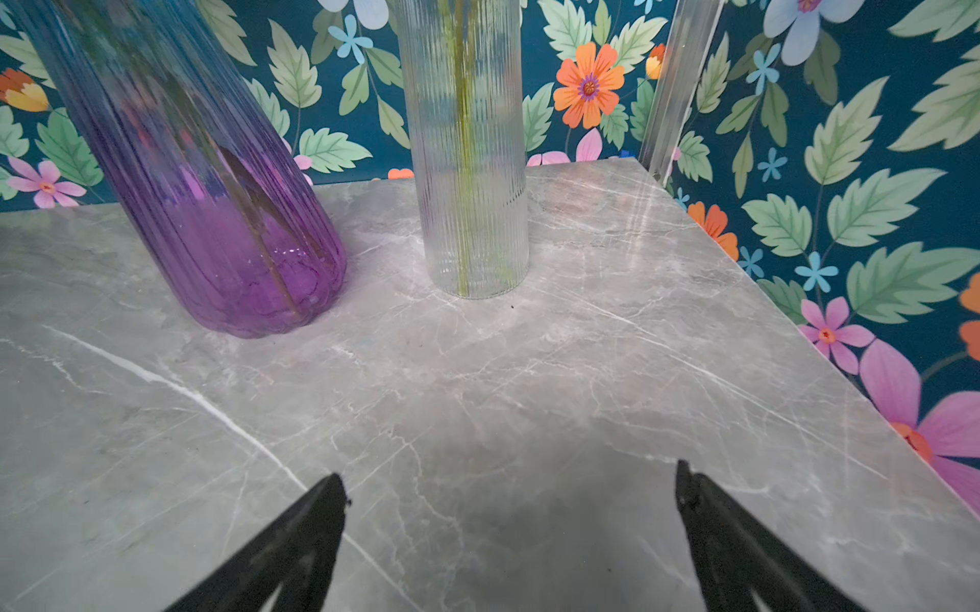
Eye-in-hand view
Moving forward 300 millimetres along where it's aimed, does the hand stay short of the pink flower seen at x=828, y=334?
no
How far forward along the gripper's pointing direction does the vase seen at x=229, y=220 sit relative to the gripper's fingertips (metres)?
roughly 0.14 metres
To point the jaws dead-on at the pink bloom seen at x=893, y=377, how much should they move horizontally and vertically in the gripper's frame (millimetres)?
282 millimetres to the right, 77 millimetres down
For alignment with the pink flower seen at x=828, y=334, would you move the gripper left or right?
right
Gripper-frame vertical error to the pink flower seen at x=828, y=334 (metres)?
0.07 metres down
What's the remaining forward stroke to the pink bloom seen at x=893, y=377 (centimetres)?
roughly 14 centimetres
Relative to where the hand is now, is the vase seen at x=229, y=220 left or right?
left
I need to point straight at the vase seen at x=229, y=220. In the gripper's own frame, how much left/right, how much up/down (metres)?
0.16 metres to the left, 0.03 metres up
